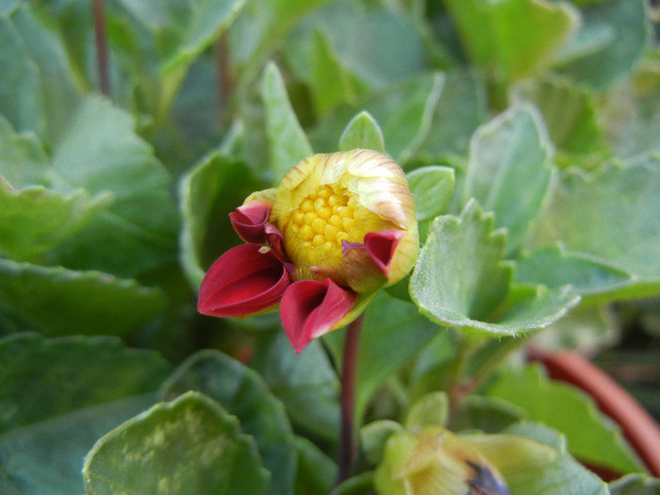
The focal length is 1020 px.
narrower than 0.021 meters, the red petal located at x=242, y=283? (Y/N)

Y

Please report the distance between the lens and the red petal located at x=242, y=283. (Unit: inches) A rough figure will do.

5 inches

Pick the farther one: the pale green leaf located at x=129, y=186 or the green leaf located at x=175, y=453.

The pale green leaf

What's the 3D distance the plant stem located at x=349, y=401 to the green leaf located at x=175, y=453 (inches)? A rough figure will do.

1 inch

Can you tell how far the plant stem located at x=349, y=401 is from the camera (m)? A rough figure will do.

0.16 meters

